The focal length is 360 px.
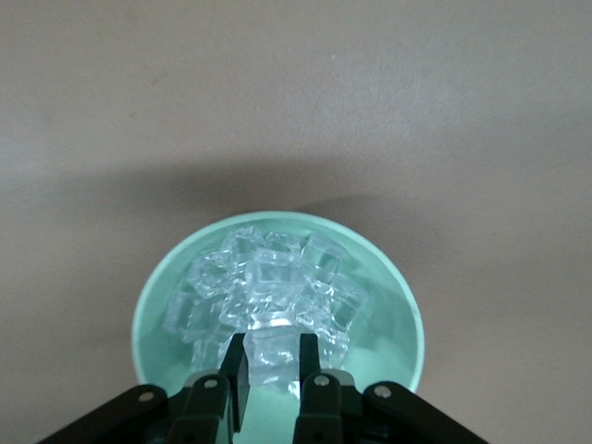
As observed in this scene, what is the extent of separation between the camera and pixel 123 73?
190 mm

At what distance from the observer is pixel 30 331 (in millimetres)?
224

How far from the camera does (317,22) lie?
0.602 feet

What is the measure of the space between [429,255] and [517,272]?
0.177 ft

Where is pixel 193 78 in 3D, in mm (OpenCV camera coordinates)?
(-56, -78, 190)

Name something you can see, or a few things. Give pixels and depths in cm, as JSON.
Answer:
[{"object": "mint-green bowl", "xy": [410, 319], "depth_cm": 16.4}]

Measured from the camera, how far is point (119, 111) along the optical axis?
7.66 inches

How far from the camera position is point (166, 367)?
0.18m

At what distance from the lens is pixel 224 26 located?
0.606 ft

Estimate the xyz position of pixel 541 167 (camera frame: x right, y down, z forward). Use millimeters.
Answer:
(135, -31, 197)

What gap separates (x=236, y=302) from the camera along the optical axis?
18.3cm

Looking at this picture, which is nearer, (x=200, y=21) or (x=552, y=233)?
(x=200, y=21)

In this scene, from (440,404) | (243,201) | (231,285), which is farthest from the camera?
(440,404)

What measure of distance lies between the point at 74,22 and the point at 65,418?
0.803 ft

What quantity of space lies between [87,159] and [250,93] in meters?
0.10

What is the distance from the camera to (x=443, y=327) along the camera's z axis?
0.717 feet

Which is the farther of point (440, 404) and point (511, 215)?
point (440, 404)

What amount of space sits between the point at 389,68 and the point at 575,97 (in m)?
0.10
